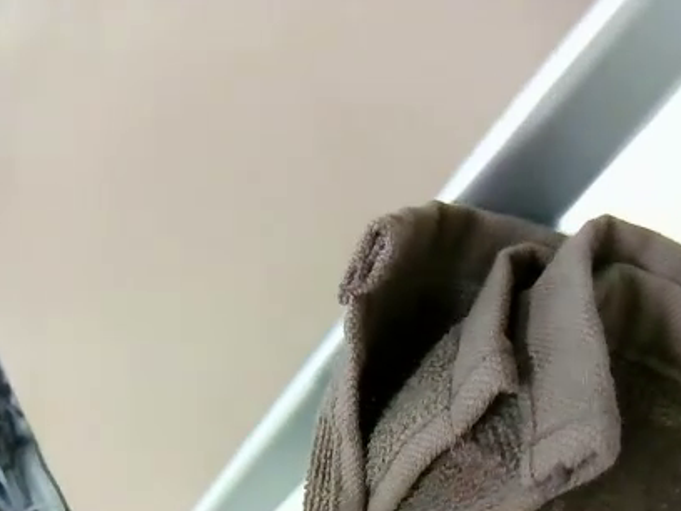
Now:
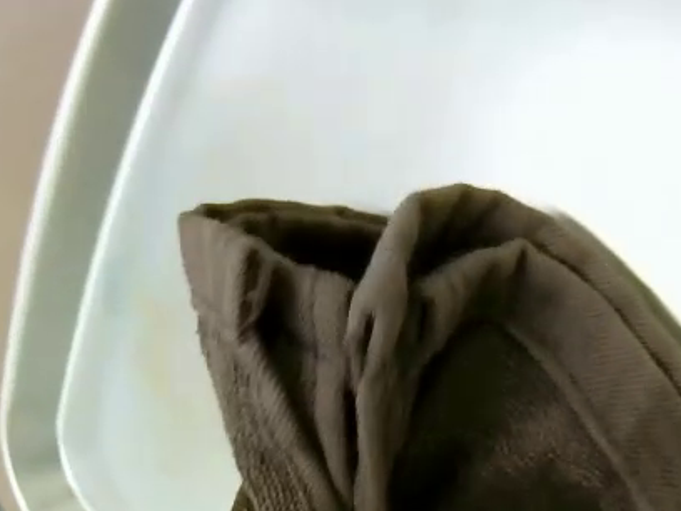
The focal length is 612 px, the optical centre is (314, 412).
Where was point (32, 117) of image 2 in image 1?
[245, 151]
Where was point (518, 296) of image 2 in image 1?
moved
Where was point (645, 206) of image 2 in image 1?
out of view
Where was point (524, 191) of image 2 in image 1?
out of view
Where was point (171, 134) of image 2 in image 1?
hidden
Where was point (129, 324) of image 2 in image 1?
out of view
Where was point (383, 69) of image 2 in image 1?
out of view
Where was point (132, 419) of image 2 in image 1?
out of view
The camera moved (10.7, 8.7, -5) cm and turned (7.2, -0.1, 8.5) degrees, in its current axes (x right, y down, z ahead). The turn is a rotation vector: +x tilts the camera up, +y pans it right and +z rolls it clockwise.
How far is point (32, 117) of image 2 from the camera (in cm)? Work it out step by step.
Match in image 1: (245, 151)
Lens distortion: too large to triangulate
Depth ≈ 26.2 cm
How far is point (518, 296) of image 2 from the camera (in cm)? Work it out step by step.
Match in image 1: it moved, so can't triangulate
Depth ≈ 11.5 cm
